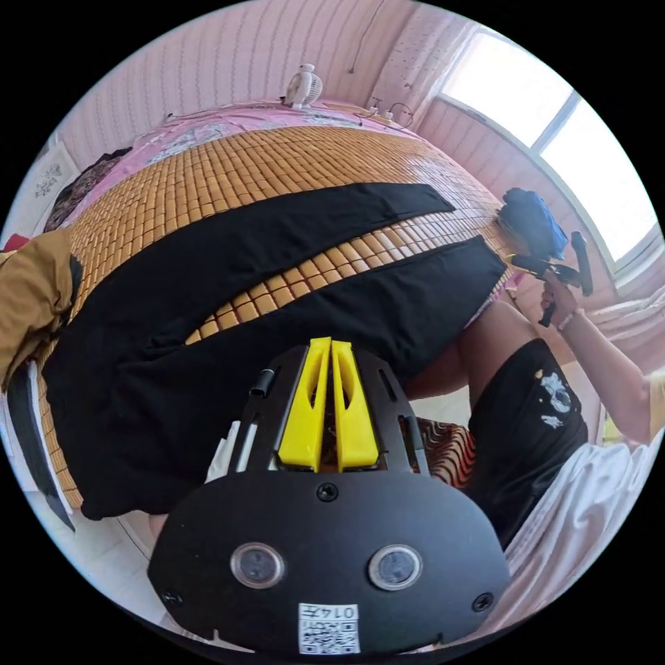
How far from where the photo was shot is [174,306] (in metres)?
0.200

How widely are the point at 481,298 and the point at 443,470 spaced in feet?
1.067

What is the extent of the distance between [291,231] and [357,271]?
0.400 feet

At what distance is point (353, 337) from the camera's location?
0.234 meters

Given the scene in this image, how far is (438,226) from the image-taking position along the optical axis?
0.371 meters

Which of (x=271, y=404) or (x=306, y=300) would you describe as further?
(x=306, y=300)

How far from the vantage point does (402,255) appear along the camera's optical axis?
30.8cm

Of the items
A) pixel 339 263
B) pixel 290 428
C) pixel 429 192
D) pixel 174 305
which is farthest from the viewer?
pixel 429 192

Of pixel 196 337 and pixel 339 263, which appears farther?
pixel 339 263

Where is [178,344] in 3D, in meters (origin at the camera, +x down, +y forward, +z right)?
(0.007, 0.190, -0.188)

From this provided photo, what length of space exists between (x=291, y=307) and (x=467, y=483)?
0.368 m

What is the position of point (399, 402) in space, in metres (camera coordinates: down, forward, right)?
(0.028, 0.080, 0.029)

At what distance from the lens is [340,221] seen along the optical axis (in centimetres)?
30.3

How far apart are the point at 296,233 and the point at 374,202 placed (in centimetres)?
19.9

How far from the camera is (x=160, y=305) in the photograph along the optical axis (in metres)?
0.195

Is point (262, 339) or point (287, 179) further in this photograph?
point (287, 179)

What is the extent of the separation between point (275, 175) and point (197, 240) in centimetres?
23.9

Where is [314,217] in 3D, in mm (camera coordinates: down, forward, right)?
(-207, 295, -33)

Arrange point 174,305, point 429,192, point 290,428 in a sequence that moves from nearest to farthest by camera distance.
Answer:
1. point 290,428
2. point 174,305
3. point 429,192

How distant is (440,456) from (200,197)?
0.630 metres

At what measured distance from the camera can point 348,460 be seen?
0.197 ft

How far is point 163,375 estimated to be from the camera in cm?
16.4

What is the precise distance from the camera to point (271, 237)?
0.861 ft
